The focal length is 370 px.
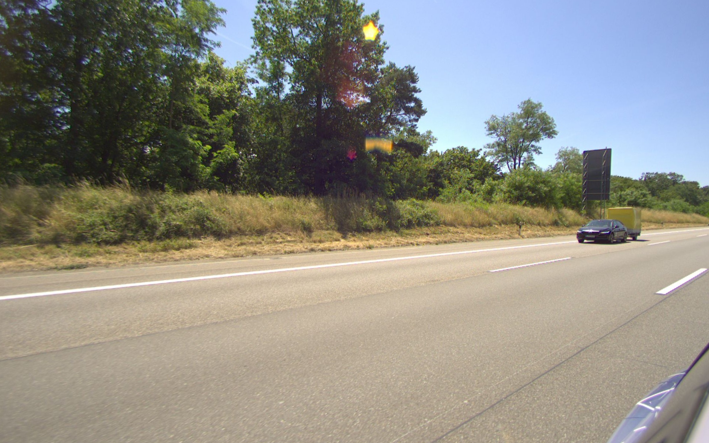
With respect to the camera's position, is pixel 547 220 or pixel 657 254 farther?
pixel 547 220

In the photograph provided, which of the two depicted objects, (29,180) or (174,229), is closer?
(174,229)

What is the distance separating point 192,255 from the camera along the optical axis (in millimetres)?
12555

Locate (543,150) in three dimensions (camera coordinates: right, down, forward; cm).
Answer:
(2742, -992, 5452)

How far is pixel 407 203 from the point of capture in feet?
76.6

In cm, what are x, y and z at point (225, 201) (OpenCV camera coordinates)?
(-583, -88, 1683)

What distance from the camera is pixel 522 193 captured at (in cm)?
3927

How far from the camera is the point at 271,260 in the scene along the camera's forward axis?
40.5 feet

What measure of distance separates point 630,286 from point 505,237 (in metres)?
18.1

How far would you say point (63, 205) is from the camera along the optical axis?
41.7ft

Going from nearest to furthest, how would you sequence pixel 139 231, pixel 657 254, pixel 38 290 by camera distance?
1. pixel 38 290
2. pixel 139 231
3. pixel 657 254

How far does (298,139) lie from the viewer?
93.3 ft

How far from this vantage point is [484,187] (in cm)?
3451

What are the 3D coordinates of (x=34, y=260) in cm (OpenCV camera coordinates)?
(-886, 104, 1022)

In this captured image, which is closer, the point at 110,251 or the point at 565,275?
the point at 565,275

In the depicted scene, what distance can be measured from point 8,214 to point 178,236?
15.9 ft

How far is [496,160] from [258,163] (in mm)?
41207

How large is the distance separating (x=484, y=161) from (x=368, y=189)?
32.9 m

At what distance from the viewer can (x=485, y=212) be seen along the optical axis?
28.9 m

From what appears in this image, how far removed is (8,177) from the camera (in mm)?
15309

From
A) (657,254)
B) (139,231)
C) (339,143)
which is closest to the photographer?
(139,231)

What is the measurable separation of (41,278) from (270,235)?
8370 millimetres

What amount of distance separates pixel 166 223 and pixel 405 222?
1311cm
